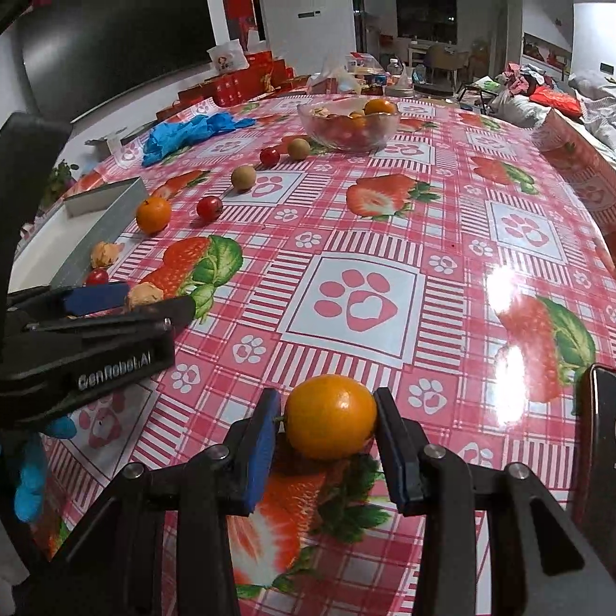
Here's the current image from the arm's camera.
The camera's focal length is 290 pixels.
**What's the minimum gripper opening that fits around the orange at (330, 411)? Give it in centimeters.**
about 3.5cm

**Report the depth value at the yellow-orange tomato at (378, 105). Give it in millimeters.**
about 281mm

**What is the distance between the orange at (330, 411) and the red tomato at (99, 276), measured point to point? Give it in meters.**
about 0.224m

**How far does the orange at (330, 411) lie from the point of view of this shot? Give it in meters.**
about 0.100m

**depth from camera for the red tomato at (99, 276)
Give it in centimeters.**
about 19.0cm

